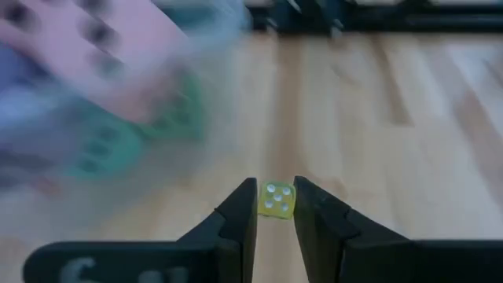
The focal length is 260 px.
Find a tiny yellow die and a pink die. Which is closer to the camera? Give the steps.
Tiny yellow die: at (277, 199), depth ≈ 10.2 cm
Pink die: at (107, 43), depth ≈ 16.2 cm
Compare the depths: 10.2 < 16.2
Closer to the camera: tiny yellow die
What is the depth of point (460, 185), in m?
0.245
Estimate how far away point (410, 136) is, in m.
0.287
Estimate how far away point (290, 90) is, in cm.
35.0
